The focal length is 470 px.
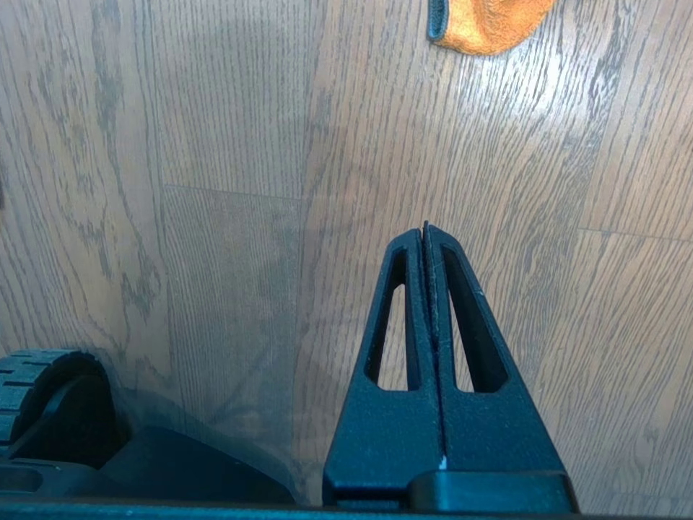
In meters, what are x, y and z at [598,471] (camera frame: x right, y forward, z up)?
(0.299, 0.522, -0.253)

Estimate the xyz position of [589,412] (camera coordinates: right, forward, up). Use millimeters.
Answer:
(270, 491, -170)

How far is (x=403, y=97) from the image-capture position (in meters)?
0.387

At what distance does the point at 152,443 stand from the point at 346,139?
1.138 ft

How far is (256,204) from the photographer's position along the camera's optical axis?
0.432 m

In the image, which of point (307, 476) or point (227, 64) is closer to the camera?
point (227, 64)

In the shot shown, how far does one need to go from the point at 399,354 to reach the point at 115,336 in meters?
0.297

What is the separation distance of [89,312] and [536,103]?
477 millimetres

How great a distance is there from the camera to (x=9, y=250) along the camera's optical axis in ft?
1.554

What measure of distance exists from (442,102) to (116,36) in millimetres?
273

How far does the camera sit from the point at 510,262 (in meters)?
0.433

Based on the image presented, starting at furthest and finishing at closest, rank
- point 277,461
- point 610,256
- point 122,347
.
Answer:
point 277,461, point 122,347, point 610,256

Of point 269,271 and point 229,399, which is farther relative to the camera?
point 229,399

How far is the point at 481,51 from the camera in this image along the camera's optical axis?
1.169 feet

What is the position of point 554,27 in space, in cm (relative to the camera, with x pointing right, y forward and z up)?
(16.8, 35.9, 18.9)

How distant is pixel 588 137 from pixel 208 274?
0.375 m

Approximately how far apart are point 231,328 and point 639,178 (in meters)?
0.419

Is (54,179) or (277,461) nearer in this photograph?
(54,179)

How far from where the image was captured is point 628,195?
1.320ft

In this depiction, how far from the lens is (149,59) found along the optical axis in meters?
0.395

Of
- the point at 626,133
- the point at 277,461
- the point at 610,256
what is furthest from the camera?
the point at 277,461

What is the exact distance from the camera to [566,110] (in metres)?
0.380

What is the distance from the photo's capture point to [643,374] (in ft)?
1.540
